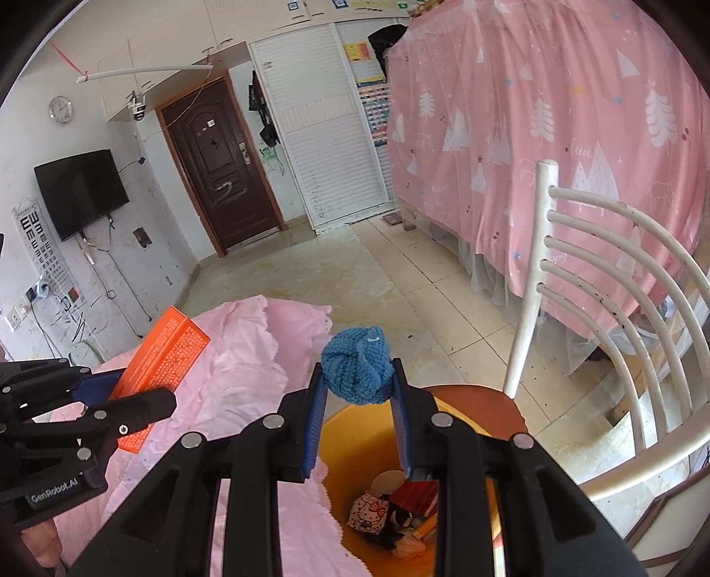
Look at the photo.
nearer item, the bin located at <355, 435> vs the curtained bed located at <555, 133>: The bin
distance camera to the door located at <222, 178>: 249 centimeters
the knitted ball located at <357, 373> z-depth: 10 centimeters
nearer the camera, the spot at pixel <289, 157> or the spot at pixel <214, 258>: The spot at pixel <289, 157>
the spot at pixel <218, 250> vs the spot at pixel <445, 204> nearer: The spot at pixel <445, 204>
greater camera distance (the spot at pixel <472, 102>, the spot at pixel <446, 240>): The spot at pixel <446, 240>
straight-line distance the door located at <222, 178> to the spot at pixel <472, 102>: 259 centimeters
